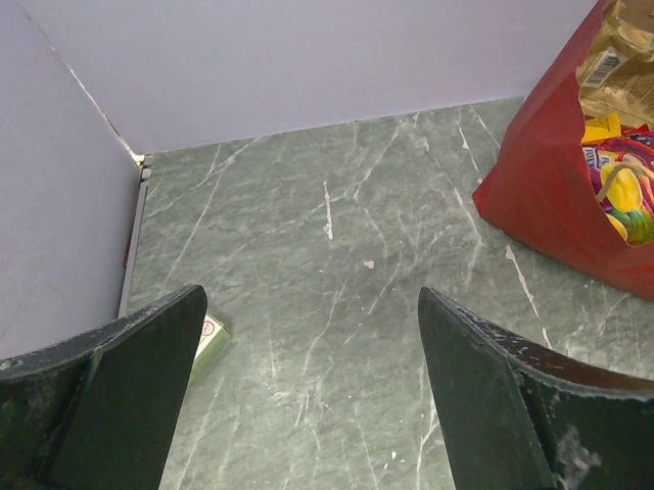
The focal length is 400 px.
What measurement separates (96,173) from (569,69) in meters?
0.578

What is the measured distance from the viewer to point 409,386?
436 millimetres

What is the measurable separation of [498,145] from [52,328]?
0.632m

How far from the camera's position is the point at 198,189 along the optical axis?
0.619 meters

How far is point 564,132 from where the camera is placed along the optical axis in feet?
1.056

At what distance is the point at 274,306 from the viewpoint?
503 millimetres

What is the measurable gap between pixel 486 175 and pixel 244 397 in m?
0.441

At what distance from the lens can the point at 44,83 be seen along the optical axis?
1.582 feet

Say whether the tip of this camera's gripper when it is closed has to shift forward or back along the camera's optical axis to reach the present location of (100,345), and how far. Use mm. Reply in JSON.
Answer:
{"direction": "back", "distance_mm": 61}

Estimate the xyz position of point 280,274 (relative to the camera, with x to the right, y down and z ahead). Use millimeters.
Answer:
(-60, 35, 526)

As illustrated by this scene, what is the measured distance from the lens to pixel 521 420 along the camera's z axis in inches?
2.73

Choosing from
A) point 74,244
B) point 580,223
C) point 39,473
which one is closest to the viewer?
point 39,473

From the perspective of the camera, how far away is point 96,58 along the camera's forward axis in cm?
53.3

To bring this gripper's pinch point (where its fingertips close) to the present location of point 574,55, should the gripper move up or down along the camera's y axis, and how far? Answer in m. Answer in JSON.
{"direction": "up", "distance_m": 0.189}

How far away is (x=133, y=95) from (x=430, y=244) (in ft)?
1.577

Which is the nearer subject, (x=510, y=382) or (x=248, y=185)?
(x=510, y=382)

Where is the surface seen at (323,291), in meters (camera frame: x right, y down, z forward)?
(-0.003, 0.055, 0.507)

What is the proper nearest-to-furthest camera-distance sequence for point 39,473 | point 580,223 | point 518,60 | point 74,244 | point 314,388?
point 39,473, point 580,223, point 314,388, point 74,244, point 518,60

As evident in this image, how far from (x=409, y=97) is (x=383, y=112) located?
0.047 meters

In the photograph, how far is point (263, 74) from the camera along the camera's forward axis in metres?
0.580

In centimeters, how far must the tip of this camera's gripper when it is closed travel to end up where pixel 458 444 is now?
6.5

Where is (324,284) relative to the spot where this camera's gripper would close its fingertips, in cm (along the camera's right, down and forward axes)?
(-0.3, 2.8, 36.3)

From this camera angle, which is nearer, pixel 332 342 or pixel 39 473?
pixel 39 473

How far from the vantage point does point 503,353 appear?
0.270 feet

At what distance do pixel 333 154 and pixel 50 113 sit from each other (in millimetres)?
377

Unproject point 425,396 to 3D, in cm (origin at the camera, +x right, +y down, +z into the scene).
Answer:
(10.7, 16.0, 42.9)

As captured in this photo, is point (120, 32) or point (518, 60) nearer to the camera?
point (120, 32)
